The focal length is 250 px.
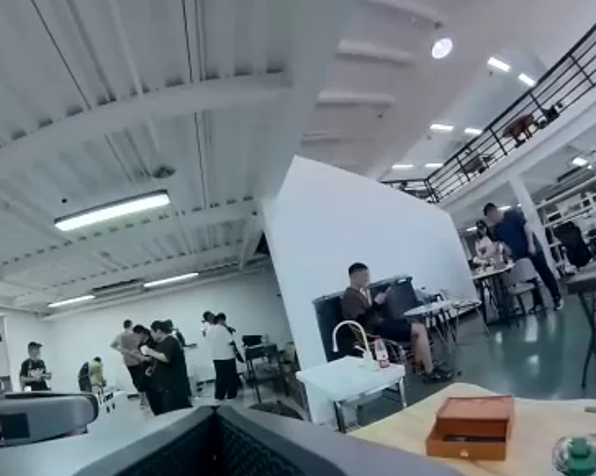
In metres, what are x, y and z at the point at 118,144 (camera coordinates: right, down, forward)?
(-1.376, -0.836, 1.660)

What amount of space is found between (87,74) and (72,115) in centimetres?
34.7

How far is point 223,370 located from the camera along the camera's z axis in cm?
363.3

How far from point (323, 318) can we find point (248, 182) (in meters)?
1.85

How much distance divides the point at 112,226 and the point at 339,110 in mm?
6842

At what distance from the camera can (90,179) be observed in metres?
1.80

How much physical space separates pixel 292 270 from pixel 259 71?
6.941 feet

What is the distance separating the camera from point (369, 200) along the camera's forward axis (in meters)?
4.38

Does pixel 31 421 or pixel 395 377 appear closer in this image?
pixel 31 421

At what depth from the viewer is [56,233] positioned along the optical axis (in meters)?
2.17

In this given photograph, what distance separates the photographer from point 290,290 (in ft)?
9.65

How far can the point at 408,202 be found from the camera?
190.81 inches

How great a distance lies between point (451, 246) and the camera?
4819 mm

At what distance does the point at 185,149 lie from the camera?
2101 mm

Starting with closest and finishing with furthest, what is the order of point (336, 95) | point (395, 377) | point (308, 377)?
point (395, 377)
point (308, 377)
point (336, 95)

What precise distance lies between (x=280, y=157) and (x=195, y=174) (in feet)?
2.94

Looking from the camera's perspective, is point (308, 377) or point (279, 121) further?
point (279, 121)

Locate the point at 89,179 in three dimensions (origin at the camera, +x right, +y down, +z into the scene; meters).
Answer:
(-1.854, -0.652, 1.788)

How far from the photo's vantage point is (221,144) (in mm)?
2252

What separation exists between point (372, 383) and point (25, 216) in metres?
3.47

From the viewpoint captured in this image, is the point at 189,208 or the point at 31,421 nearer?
the point at 31,421

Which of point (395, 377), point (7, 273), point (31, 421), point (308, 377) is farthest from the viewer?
point (7, 273)

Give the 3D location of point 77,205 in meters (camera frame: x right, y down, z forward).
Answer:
(-2.248, -0.469, 1.979)
